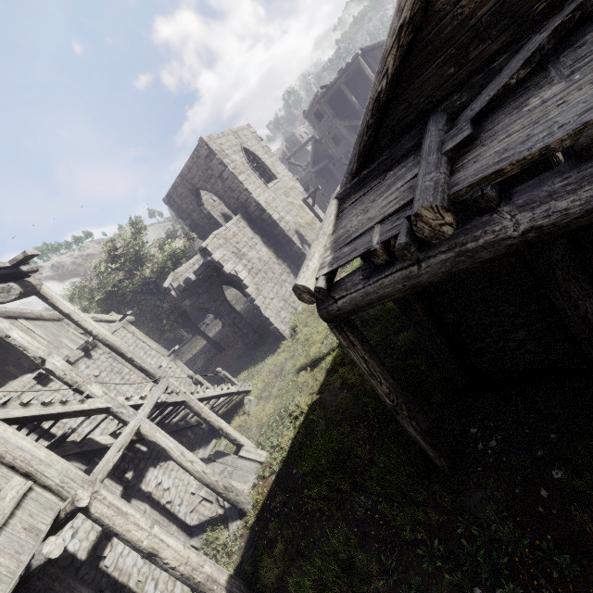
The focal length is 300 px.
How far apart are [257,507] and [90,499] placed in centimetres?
463

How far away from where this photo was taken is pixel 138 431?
26.9 ft

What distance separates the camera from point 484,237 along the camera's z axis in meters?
2.83

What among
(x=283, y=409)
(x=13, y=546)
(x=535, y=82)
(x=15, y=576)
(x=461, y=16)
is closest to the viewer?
(x=535, y=82)

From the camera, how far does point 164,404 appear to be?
386 inches

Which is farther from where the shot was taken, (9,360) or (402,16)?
(9,360)

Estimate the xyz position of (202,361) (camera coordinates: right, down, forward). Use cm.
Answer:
(-789, 548, 2488)

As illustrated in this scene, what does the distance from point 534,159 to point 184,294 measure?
1714 cm

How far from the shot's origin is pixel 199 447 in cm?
1254

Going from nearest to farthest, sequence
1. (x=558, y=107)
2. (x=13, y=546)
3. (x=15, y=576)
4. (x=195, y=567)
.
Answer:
(x=558, y=107) → (x=15, y=576) → (x=13, y=546) → (x=195, y=567)

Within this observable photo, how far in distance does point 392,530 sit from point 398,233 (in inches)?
230

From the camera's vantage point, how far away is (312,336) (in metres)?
15.6

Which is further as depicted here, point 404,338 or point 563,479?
point 404,338

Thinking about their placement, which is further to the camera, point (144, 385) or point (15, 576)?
point (144, 385)

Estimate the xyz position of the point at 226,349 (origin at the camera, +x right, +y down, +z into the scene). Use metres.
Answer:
(-5.39, 4.11, 22.86)

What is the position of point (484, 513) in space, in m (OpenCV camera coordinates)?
(3.15, 3.65, 4.98)

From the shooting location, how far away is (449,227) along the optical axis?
2.98 metres

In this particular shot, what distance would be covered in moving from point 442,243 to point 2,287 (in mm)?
10656

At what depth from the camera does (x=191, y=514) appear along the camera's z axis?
10.0 metres

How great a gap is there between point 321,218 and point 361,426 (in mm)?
14229

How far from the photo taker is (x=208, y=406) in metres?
14.3

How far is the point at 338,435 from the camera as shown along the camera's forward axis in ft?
27.5

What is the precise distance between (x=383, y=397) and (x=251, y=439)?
28.3 ft
